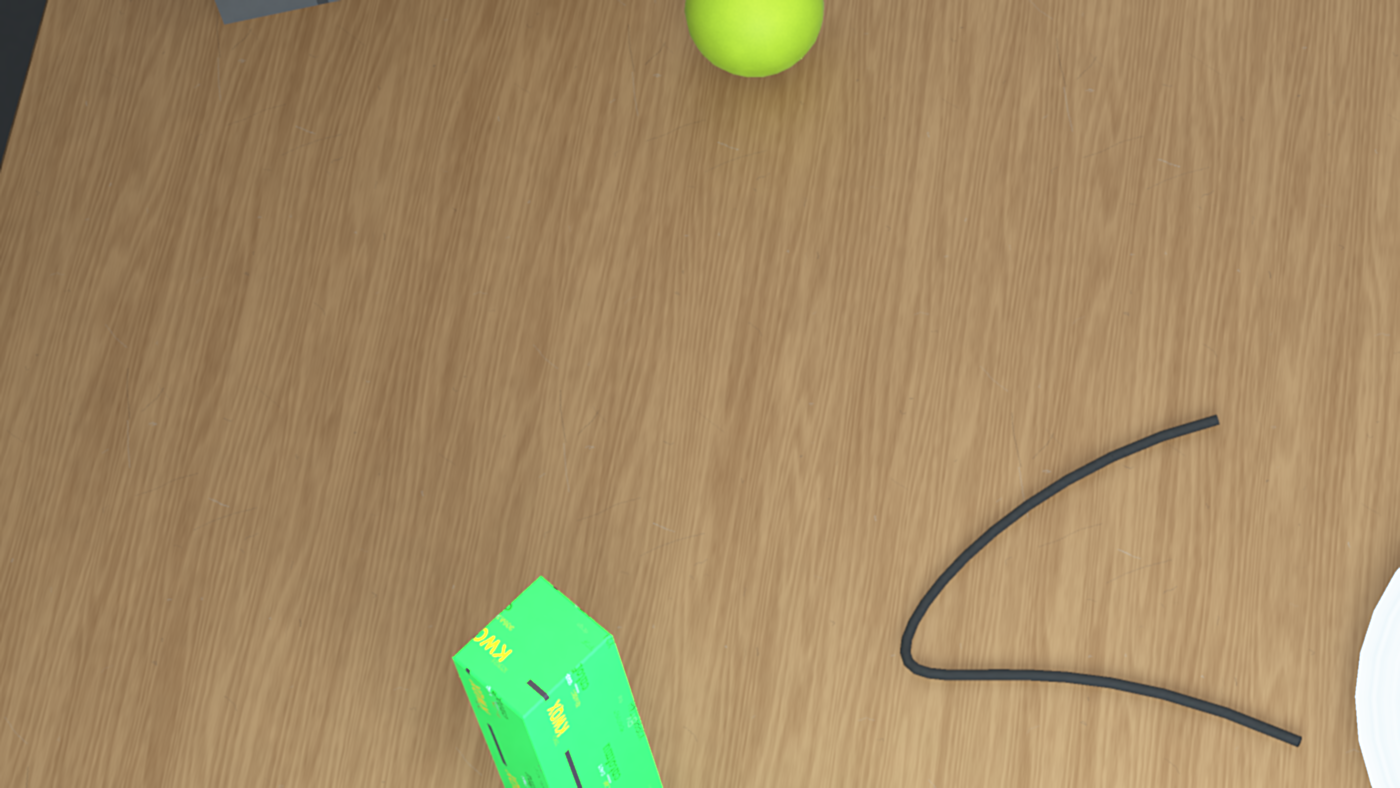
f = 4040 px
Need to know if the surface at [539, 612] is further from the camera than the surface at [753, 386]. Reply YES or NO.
NO

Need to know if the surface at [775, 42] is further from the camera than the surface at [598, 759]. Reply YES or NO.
YES

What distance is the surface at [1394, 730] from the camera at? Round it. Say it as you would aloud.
One hundred sixty-four centimetres

